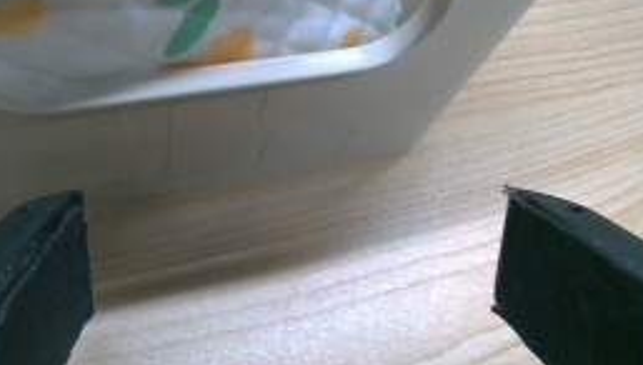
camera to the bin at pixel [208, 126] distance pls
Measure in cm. 11.9
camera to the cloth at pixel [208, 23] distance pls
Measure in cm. 9.9
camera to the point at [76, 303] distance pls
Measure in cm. 8.4
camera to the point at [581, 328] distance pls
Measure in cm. 8.4
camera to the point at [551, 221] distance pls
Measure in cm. 9.0
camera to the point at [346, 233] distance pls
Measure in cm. 15.5
